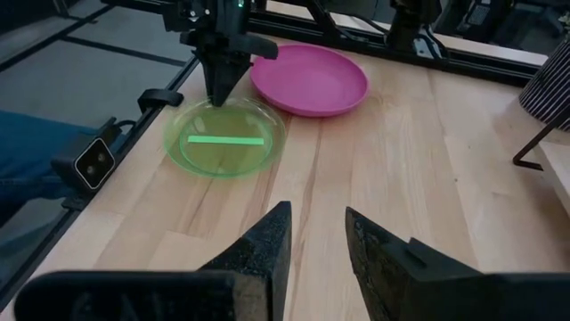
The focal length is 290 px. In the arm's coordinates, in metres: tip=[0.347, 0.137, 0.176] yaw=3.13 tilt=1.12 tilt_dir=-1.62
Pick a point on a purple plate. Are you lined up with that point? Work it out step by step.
Purple plate: at (312, 83)
Going straight down, the gripper lands: below the picture
Offset right in the picture ≈ 0.044 m
Offset up in the picture ≈ 0.368 m
Picture right, in the arm's axes = (cos(yaw), sin(yaw)) = (cos(3.13), sin(3.13)) = (-1.000, 0.012)
Picture up, in the arm's axes = (-sin(yaw), cos(yaw)) = (-0.012, -1.000)
Move = offset right × picture right + offset up × picture up = 0.044 × (-1.000, 0.012) + 0.368 × (-0.012, -1.000) = (-0.048, -0.367) m
Target = tip + move = (0.347, 0.137) + (-0.048, -0.367) = (0.299, -0.230) m
Distance to move = √((-0.048)² + (-0.367)²) = 0.370 m
Lined up (within 0.02 m)? 0.370 ≥ 0.02, so no
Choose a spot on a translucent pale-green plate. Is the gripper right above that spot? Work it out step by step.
Translucent pale-green plate: at (224, 141)
Going straight down, the gripper lands: below the picture
Offset right in the picture ≈ -0.081 m
Offset up in the picture ≈ 0.220 m
Picture right, in the arm's axes = (cos(yaw), sin(yaw)) = (cos(3.13), sin(3.13)) = (-1.000, 0.012)
Picture up, in the arm's axes = (-sin(yaw), cos(yaw)) = (-0.012, -1.000)
Move = offset right × picture right + offset up × picture up = -0.081 × (-1.000, 0.012) + 0.220 × (-0.012, -1.000) = (0.078, -0.221) m
Target = tip + move = (0.347, 0.137) + (0.078, -0.221) = (0.425, -0.084) m
Distance to move = √(0.078² + (-0.221)²) = 0.234 m
Lined up (within 0.02 m)? 0.234 ≥ 0.02, so no
